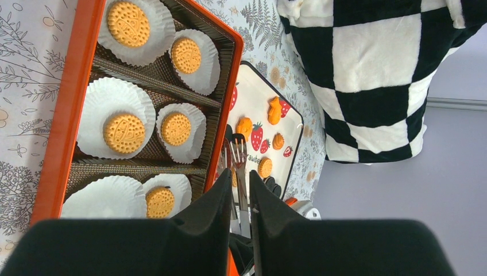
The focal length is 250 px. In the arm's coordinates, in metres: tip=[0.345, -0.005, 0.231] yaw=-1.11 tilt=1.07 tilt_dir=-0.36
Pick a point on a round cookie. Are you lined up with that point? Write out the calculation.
Round cookie: at (124, 131)
Going straight down, the gripper lands at: (92, 131)
Offset right in the image: about 0.033 m
Offset up in the image: about -0.005 m
Image right, in the arm's axes = (cos(yaw), sin(yaw)) = (cos(-1.11), sin(-1.11)) = (0.445, -0.896)
Image up, in the arm's axes = (-sin(yaw), cos(yaw)) = (0.896, 0.445)
Move = offset right * image right + offset up * image up = 0.033 * (0.445, -0.896) + (-0.005) * (0.896, 0.445) = (0.010, -0.032) m
New position = tip + move = (0.345, -0.005) + (0.010, -0.032) = (0.355, -0.037) m
Distance to move = sqrt(0.010^2 + (-0.032)^2) = 0.034 m
Lined up (within 0.02 m)? 0.034 >= 0.02, so no
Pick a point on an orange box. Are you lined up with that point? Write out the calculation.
Orange box: at (192, 15)
Going straight down, the gripper lands at: (92, 131)
Offset right in the image: about 0.130 m
Offset up in the image: about 0.138 m
Image right, in the arm's axes = (cos(yaw), sin(yaw)) = (cos(-1.11), sin(-1.11)) = (0.445, -0.896)
Image up, in the arm's axes = (-sin(yaw), cos(yaw)) = (0.896, 0.445)
Move = offset right * image right + offset up * image up = 0.130 * (0.445, -0.896) + 0.138 * (0.896, 0.445) = (0.181, -0.055) m
New position = tip + move = (0.345, -0.005) + (0.181, -0.055) = (0.526, -0.060) m
Distance to move = sqrt(0.181^2 + (-0.055)^2) = 0.189 m
Lined up (within 0.02 m)? 0.189 >= 0.02, so no
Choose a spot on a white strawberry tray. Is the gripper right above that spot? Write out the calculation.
White strawberry tray: at (256, 91)
Going straight down, the gripper lands at: (92, 131)
Offset right in the image: about 0.328 m
Offset up in the image: about 0.033 m
Image right, in the arm's axes = (cos(yaw), sin(yaw)) = (cos(-1.11), sin(-1.11)) = (0.445, -0.896)
Image up, in the arm's axes = (-sin(yaw), cos(yaw)) = (0.896, 0.445)
Move = offset right * image right + offset up * image up = 0.328 * (0.445, -0.896) + 0.033 * (0.896, 0.445) = (0.176, -0.279) m
New position = tip + move = (0.345, -0.005) + (0.176, -0.279) = (0.521, -0.284) m
Distance to move = sqrt(0.176^2 + (-0.279)^2) = 0.330 m
Lined up (within 0.02 m)? 0.330 >= 0.02, so no
